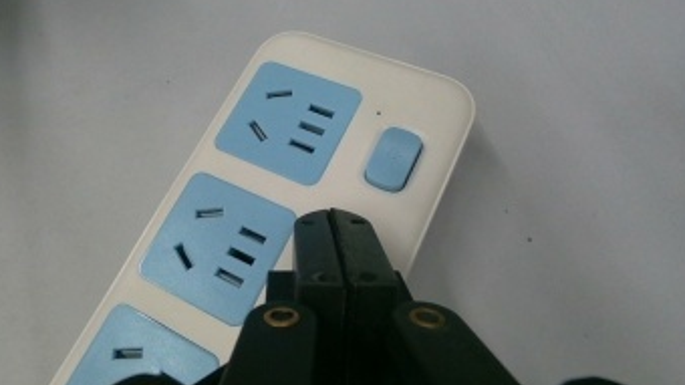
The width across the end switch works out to 0.4 in.
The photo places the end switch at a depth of 4.7 in.
